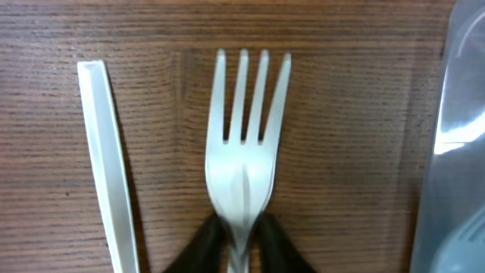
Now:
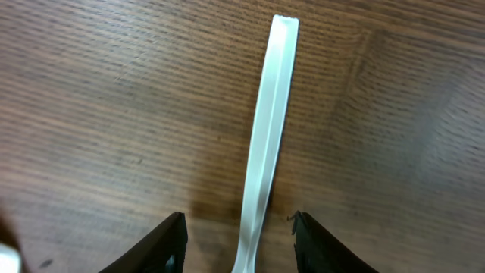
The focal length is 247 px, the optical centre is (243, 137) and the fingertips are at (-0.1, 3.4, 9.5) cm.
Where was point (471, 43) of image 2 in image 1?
[279, 41]
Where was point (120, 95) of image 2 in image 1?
out of view
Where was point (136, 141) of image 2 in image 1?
out of view
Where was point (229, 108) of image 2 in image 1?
[67, 161]
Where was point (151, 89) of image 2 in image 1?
out of view
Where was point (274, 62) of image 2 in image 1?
[90, 106]
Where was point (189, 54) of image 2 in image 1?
[6, 121]
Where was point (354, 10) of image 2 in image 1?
[155, 38]
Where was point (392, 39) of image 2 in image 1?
[203, 54]
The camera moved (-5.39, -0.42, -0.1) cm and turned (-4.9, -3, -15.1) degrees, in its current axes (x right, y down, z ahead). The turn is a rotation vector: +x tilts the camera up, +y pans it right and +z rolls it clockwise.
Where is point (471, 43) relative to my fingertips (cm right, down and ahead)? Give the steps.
In image 1: (279, 41)
Lens distortion: small
Without the rotation = (279, 41) rotated by (4.9, 3, 15.1) degrees = (322, 30)
Shift in x = 322 − 471 = -149 px
Pixels from centre = 322 − 243 = 79 px
Depth = (focal length × move right − pixels from centre × move ahead) / shift = (247 × (-5.39) − 79 × (-0.1)) / (-149) = (-1331.33 − (-7.9)) / (-149) = -1323.43 / (-149) = 8.9 cm
Right of the camera = (x − centre x) × depth / focal length = (471 − 243) × 8.9 / 247 = 8.2 cm
Down from the camera = (y − centre y) × depth / focal length = (43 − 137) × 8.9 / 247 = -3.4 cm
From the fingertips = (right, down, depth) − fingertips = (8.2, -3.4, 8.9) − (-0.1, 3.4, 9.5) = (8.3, -6.8, -0.6) cm
If I closed now, would that point be between the fingertips? no
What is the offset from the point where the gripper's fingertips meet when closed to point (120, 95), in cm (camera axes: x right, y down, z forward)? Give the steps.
In image 1: out of view, so can't triangulate
Estimated depth ≈ 9.2 cm
Right of the camera = (x − centre x) × depth / focal length = (120 − 243) × 9.2 / 247 = -4.6 cm
Down from the camera = (y − centre y) × depth / focal length = (95 − 137) × 9.2 / 247 = -1.6 cm
From the fingertips = (right, down, depth) − fingertips = (-4.6, -1.6, 9.2) − (-0.1, 3.4, 9.5) = (-4.5, -5.0, -0.3) cm
If I closed now, would that point be between the fingertips? no
